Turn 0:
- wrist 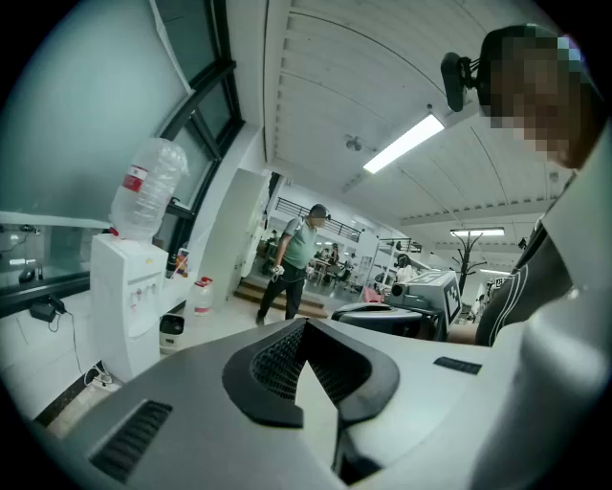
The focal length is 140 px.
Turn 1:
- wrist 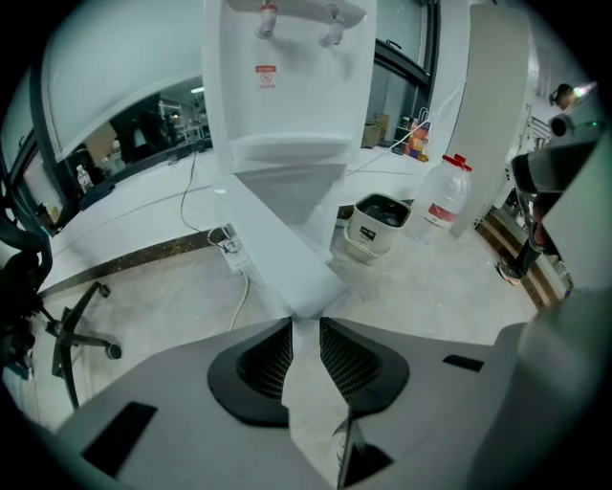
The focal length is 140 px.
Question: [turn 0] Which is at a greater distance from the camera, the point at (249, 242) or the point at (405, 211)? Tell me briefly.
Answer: The point at (405, 211) is further.

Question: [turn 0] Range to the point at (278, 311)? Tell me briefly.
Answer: Depth: 2.30 m.

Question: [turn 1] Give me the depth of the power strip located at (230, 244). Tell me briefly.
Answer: Estimated at 0.60 m.

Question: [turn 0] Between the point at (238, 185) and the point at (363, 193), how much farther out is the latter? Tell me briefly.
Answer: Just about 1.66 m.

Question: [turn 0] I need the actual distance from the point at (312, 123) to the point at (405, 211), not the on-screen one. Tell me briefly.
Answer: Roughly 3.16 m.

